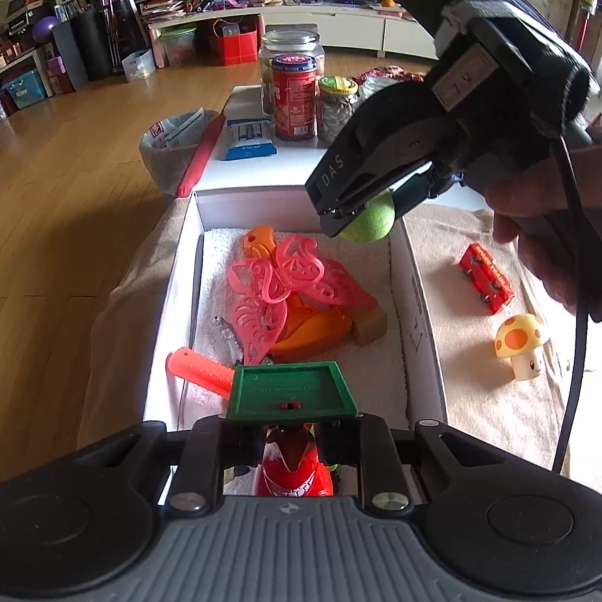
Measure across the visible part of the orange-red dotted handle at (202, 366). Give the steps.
Physical span ≈ 2.4 cm
Edges: (195, 384), (207, 357)
Apparent span = √((207 - 195)² + (384 - 357)²) = 30 px
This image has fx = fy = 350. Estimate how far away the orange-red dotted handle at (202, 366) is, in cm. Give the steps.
Distance = focal length · physical span / apparent span = 350 · 2.4 / 30 = 28.0 cm
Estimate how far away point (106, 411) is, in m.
0.33
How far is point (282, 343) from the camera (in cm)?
28.6
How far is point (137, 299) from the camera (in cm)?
38.7
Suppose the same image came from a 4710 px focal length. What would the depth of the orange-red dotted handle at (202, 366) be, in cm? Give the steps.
Distance = focal length · physical span / apparent span = 4710 · 2.4 / 30 = 376.8 cm
